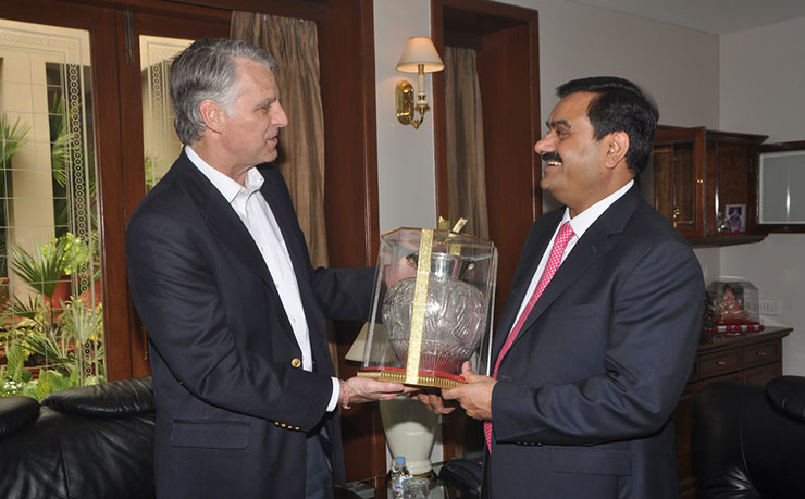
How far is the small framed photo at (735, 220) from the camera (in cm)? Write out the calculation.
Edges: (735, 204), (735, 233)
True size: about 20.0 cm
Size in pixels = 233 - 204 = 29 px
Focal length: about 710 px
Depth = focal length * true size / size in pixels = 710 * 20.0 / 29 = 489.7 cm
